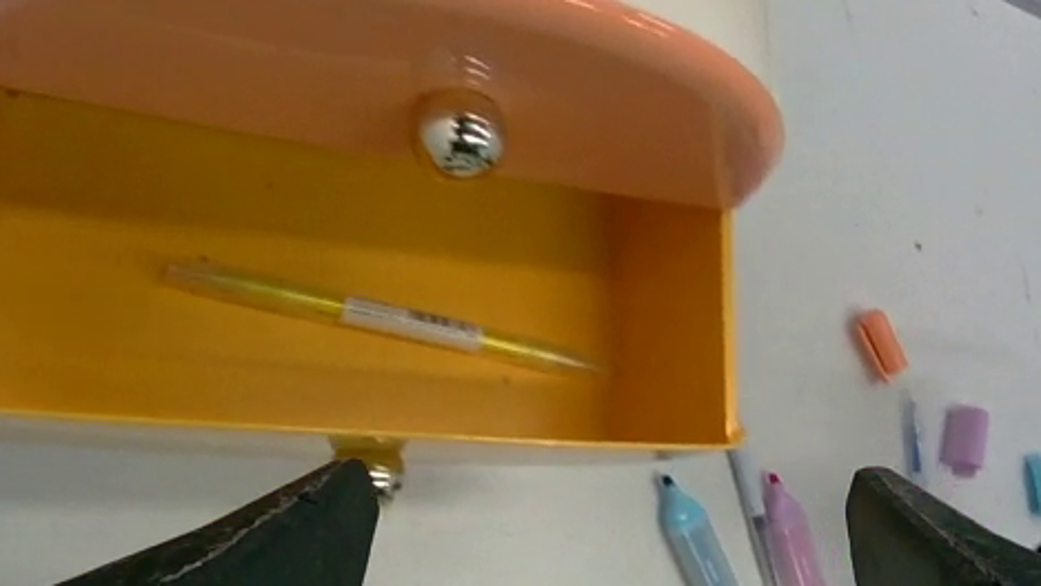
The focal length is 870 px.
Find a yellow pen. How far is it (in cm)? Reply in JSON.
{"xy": [203, 278], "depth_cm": 27.3}
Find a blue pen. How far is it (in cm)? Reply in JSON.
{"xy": [686, 527], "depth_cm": 45.3}
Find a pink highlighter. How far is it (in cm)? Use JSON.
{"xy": [791, 538], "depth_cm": 48.6}
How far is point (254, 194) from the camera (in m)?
0.29
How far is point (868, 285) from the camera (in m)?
0.56
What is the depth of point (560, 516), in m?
0.43
